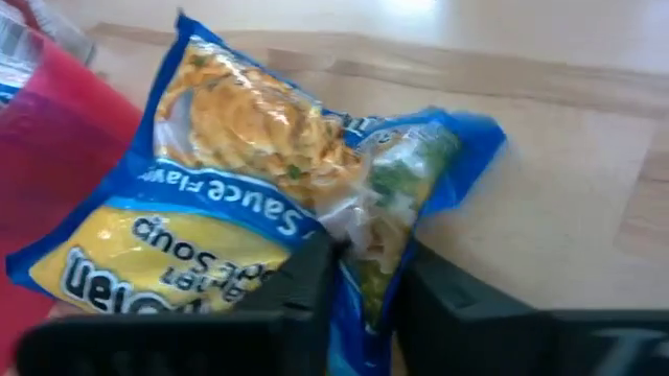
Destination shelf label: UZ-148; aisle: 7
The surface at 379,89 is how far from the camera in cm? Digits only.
14.9

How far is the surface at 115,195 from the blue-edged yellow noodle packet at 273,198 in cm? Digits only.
5.8

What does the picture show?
A dark gripper at a crinkled blue and yellow food packet on a light wooden surface.

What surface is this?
A light wooden surface

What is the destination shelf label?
UZ-148

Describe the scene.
A blue and yellow food packet with pictures of food on it lies on a light wooden surface, with its printing upside down. Dark gripper fingers at the bottom of the view are at the packet, which is creased near them. Part of a translucent red or pink object is visible at the left edge.

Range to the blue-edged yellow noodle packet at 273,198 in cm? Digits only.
10.2

